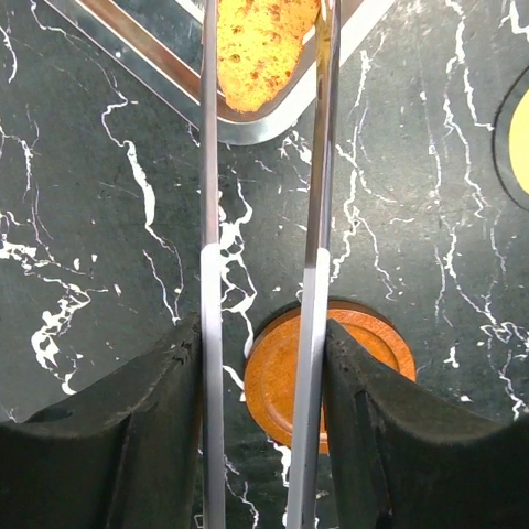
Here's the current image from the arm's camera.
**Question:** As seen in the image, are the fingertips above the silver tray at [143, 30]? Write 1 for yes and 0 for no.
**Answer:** 0

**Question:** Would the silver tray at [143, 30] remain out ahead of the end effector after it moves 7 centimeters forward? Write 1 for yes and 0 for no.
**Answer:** 1

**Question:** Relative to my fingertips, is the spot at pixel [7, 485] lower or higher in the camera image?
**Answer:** lower

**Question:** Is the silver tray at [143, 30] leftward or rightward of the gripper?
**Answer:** left

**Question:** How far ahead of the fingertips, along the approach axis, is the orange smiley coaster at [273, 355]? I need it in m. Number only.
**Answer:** 0.07

